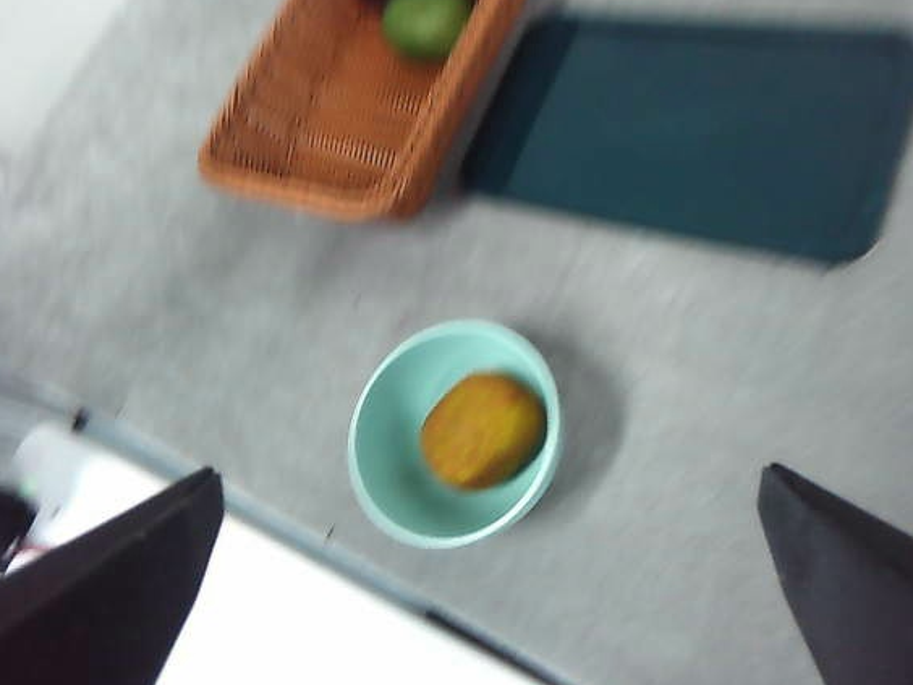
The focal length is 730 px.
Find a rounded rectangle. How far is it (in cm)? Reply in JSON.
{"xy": [713, 131], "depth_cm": 44.9}
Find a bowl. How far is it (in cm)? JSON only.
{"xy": [382, 452], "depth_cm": 41.3}
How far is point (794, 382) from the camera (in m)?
0.379
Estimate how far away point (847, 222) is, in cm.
39.6
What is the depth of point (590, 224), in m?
0.461
